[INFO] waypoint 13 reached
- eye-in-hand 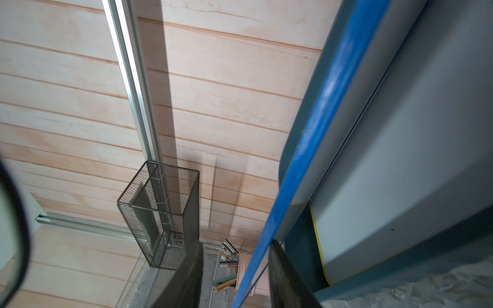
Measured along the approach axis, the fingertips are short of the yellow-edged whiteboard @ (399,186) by 6.1 cm.
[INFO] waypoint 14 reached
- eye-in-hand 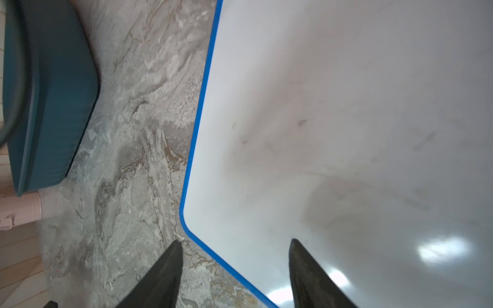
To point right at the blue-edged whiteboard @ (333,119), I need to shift 5.7 cm to the right and 5.8 cm up.
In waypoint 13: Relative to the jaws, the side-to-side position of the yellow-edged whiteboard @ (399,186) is 14.2 cm to the right.
